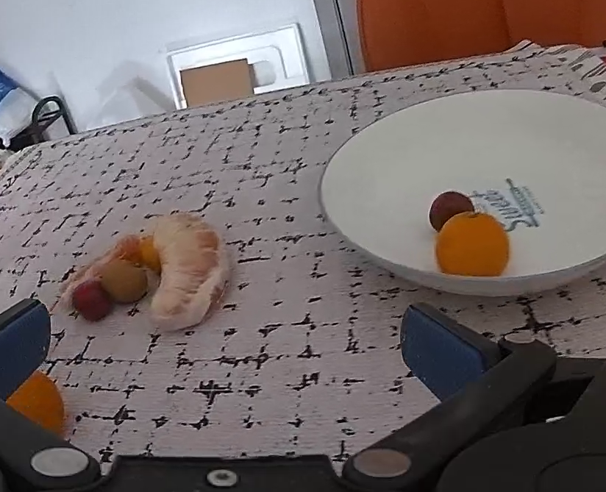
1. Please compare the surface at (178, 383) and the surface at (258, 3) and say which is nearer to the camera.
the surface at (178, 383)
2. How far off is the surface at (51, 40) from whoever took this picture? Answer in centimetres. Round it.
176 cm
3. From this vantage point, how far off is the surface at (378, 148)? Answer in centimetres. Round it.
36 cm
